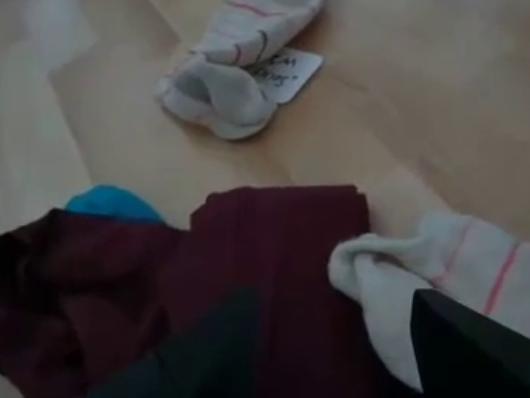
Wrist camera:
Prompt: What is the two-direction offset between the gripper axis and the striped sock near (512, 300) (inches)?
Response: Right 2.5 inches, then down 1.0 inches.

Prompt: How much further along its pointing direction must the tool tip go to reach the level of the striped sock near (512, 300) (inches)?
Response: 1.9 inches.

